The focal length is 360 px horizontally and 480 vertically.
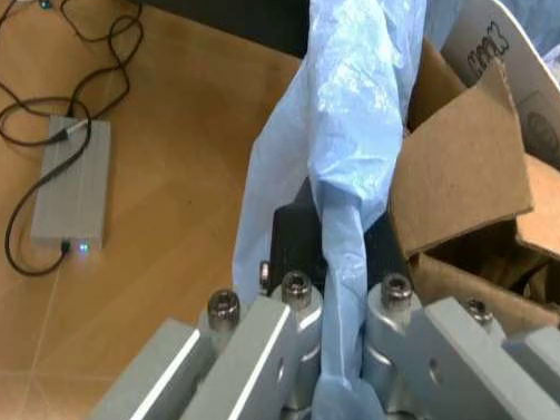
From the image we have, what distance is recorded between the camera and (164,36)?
1.16 metres

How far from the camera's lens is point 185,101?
3.547ft

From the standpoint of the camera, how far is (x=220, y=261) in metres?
0.93

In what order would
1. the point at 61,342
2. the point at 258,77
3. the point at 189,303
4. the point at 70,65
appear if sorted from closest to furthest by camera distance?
the point at 61,342 < the point at 189,303 < the point at 70,65 < the point at 258,77

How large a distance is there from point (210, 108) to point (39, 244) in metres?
0.52

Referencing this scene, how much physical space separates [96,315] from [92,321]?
0.034 feet

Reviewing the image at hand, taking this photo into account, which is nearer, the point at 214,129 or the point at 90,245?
the point at 90,245

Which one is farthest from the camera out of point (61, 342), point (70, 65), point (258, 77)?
point (258, 77)

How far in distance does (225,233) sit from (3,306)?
476 millimetres

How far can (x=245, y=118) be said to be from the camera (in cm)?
113.2

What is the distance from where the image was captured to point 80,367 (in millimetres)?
751

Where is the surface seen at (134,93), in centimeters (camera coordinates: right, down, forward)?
(-41.5, -25.0, 103.8)

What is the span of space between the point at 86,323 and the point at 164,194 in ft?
0.95

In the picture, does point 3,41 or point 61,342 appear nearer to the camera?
point 61,342

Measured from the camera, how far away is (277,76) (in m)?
1.25

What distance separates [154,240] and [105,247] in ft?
0.35

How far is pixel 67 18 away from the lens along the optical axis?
41.86 inches

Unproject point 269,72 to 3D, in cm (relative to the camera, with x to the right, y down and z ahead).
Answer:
(-3.3, -35.5, 124.2)

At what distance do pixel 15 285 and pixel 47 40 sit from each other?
54.0 centimetres

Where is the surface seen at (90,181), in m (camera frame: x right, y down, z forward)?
(-0.444, -0.051, 0.864)

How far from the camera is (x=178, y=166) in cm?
99.4

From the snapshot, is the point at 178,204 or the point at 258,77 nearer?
the point at 178,204

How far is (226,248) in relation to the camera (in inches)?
37.19
